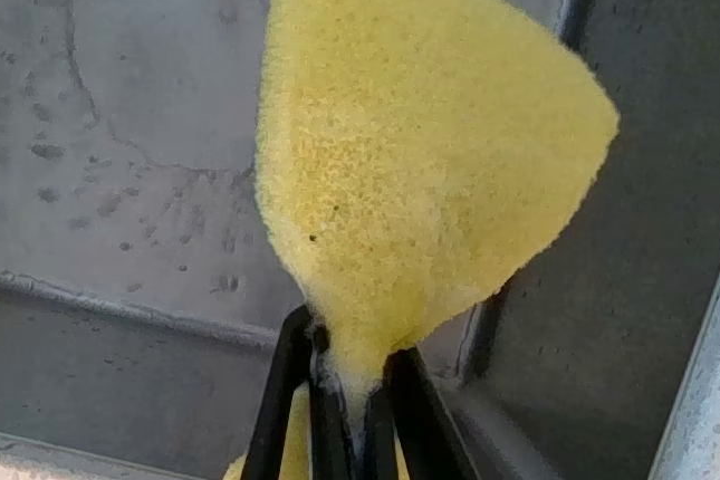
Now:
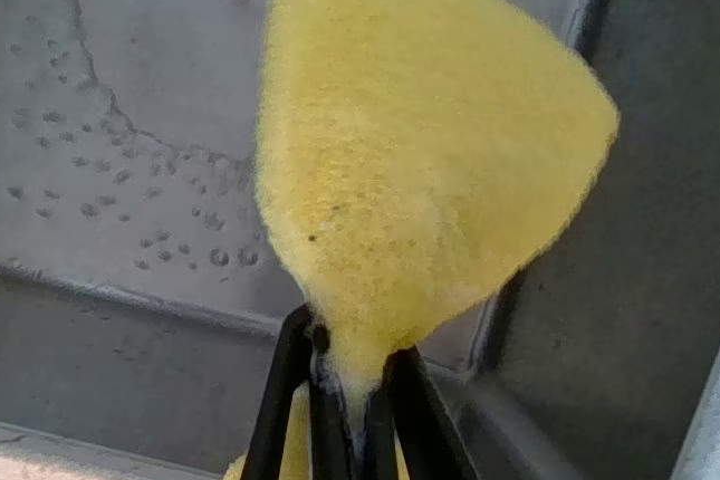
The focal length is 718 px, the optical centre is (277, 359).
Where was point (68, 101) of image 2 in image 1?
[59, 117]
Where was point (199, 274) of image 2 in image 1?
[190, 285]
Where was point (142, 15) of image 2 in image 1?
[131, 32]
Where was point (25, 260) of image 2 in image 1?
[17, 273]
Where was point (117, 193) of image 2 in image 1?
[108, 205]
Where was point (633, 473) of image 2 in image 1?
[612, 475]
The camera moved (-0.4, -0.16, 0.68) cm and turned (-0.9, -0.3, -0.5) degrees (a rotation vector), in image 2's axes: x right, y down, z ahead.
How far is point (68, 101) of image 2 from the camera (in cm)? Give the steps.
Same point in image 1: (59, 117)
Lens distortion: small
Without the rotation = (59, 117) rotated by (0.9, 0.3, 0.5) degrees = (64, 103)
Disparity in x = 64 - 68 = -4 px, too small to triangulate
Depth ≈ 41.1 cm
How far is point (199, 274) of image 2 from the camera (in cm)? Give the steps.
Same point in image 1: (190, 285)
Lens distortion: small
Without the rotation = (190, 285) rotated by (0.9, 0.3, 0.5) degrees = (194, 273)
Disparity in x = 194 - 199 = -5 px, too small to triangulate
Depth ≈ 42.8 cm
